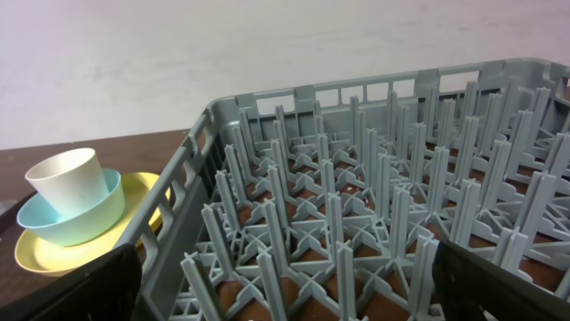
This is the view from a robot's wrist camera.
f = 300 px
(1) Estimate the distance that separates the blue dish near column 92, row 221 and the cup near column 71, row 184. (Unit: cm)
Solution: roughly 5.0 cm
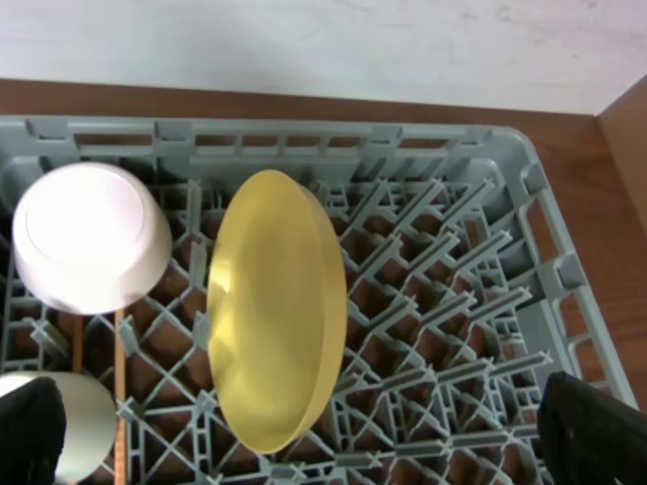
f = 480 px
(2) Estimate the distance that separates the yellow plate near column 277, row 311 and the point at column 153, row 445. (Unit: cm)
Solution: roughly 14.3 cm
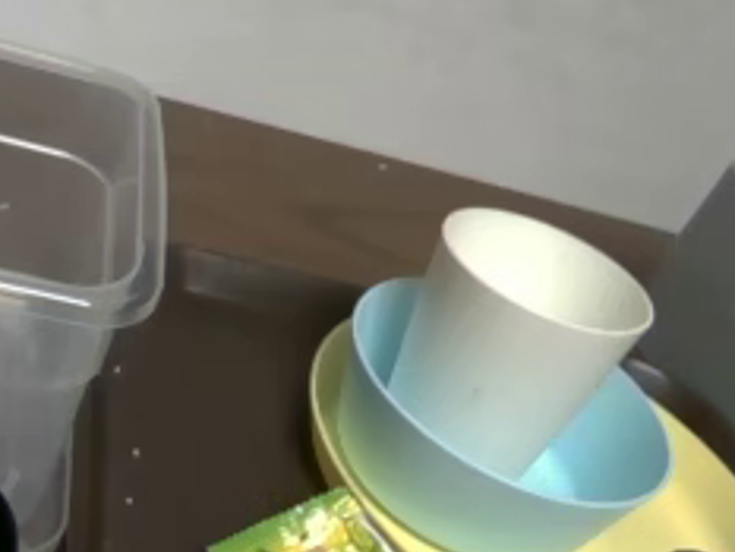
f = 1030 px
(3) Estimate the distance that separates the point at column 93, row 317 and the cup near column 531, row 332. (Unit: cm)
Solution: roughly 15.8 cm
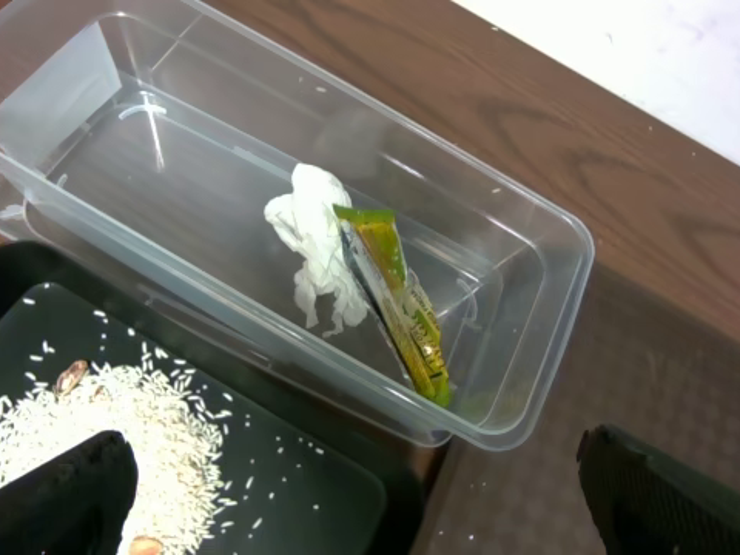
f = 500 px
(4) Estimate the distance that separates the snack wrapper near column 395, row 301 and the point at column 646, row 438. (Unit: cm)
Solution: roughly 21.2 cm
